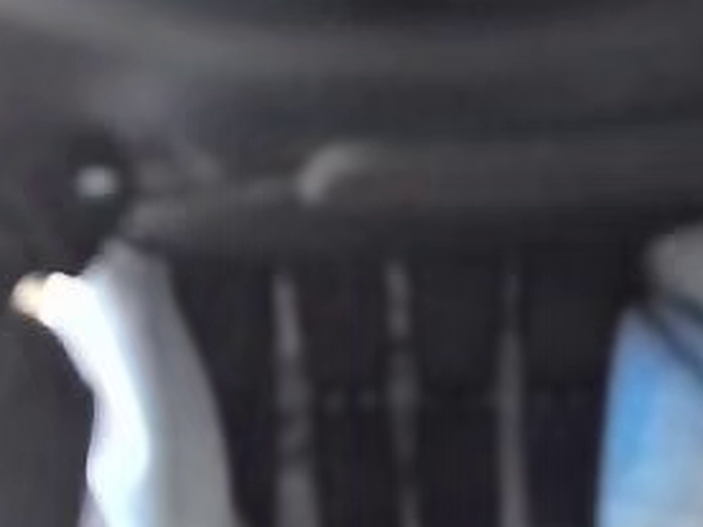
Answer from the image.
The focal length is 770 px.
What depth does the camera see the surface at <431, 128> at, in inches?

approximately 2.6 in

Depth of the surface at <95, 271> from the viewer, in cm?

approximately 8.0 cm

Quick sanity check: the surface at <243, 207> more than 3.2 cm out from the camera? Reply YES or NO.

YES

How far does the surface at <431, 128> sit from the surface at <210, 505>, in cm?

approximately 4.2 cm

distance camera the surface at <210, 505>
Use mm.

approximately 76 mm

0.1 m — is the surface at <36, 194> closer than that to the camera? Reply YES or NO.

YES

